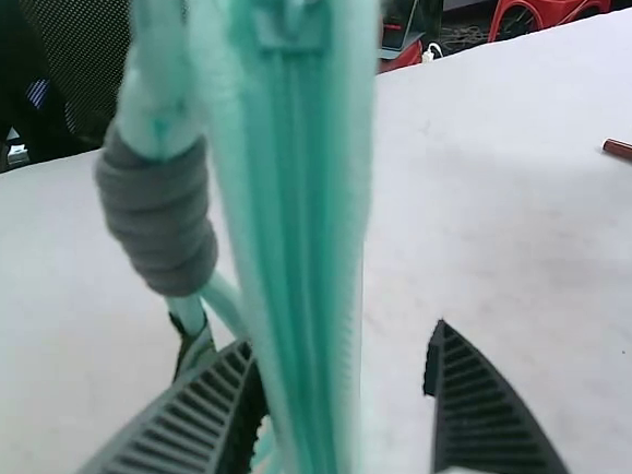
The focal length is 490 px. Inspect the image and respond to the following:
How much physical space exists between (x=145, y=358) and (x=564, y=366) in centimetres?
21.9

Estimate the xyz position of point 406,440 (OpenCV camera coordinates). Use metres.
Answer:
(0.041, 0.092, 0.222)

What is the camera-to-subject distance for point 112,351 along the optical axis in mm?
286

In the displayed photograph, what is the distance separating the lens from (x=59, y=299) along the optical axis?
0.32 m

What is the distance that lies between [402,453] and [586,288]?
133 mm

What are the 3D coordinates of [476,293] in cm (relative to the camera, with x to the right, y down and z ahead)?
(8.8, 3.1, 27.4)

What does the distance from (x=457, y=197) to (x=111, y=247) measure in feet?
0.80

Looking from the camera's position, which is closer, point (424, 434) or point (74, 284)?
point (424, 434)

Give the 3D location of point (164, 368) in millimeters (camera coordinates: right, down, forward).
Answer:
(-84, 73, 272)

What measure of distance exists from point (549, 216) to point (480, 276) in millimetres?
65

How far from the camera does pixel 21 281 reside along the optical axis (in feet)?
1.12

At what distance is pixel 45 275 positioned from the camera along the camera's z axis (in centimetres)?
34.2

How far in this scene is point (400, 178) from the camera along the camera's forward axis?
35.5 cm

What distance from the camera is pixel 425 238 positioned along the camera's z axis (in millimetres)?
310

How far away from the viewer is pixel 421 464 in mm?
214

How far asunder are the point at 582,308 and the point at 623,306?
0.065ft

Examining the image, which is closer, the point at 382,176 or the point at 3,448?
the point at 3,448

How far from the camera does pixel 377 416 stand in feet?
0.76

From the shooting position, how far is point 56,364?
28.6 centimetres

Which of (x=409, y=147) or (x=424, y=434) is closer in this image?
(x=424, y=434)

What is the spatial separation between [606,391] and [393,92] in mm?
298
